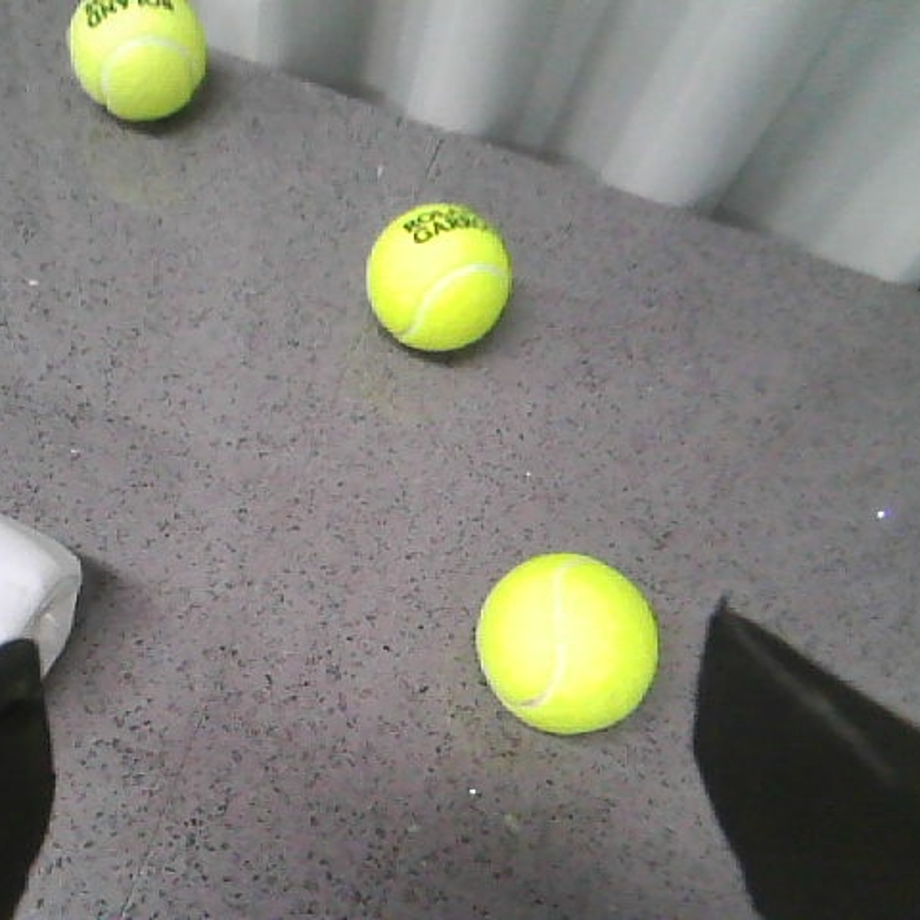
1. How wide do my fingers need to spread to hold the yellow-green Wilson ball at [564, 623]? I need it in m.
0.065 meters
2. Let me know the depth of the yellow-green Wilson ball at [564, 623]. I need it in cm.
33.7 centimeters
